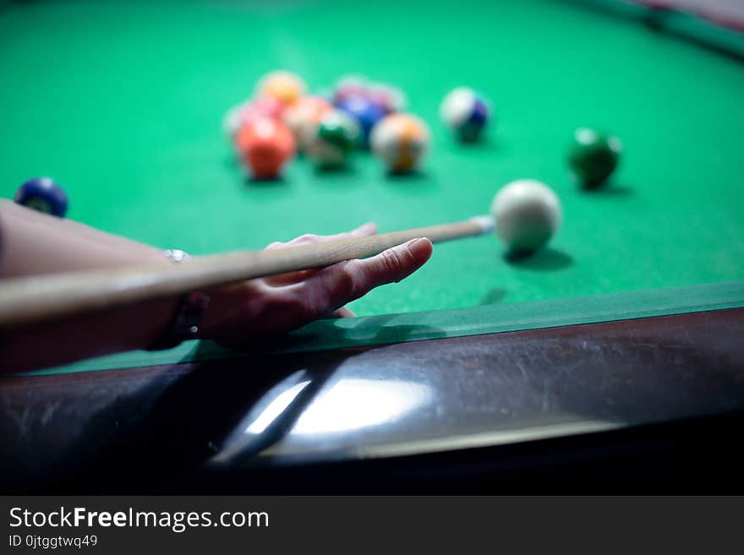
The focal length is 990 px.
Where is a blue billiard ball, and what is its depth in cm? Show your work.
Location: (465, 113)
Endpoints: (453, 89), (478, 138)
Size in pixels = √((478 − 453)² + (138 − 89)²) = 55 px
True size ≈ 6.1 cm
Depth = focal length × true size / size in pixels = 990 × 6.1 / 55 = 109.8 cm
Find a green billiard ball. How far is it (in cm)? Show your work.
Location: (593, 157)
Endpoints: (588, 187), (597, 131)
Size in pixels = √((597 − 588)² + (187 − 131)²) = 57 px
True size ≈ 5.5 cm
Depth = focal length × true size / size in pixels = 990 × 5.5 / 57 = 95.5 cm
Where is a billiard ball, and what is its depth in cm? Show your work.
Location: (526, 214)
Endpoints: (522, 252), (529, 179)
Size in pixels = √((529 − 522)² + (252 − 179)²) = 73 px
True size ≈ 6.1 cm
Depth = focal length × true size / size in pixels = 990 × 6.1 / 73 = 82.7 cm
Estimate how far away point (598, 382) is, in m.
0.598
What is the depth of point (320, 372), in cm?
60.2
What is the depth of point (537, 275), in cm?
79.5
